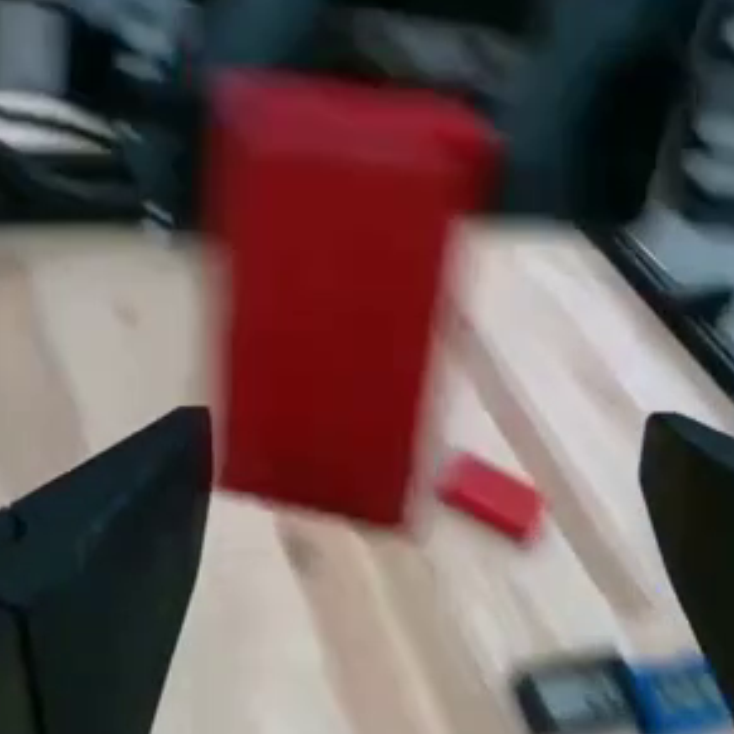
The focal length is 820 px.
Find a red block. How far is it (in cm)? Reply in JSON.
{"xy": [349, 162], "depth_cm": 10.8}
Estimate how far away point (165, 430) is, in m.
0.098
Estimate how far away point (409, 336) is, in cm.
11.6
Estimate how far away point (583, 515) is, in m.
0.522
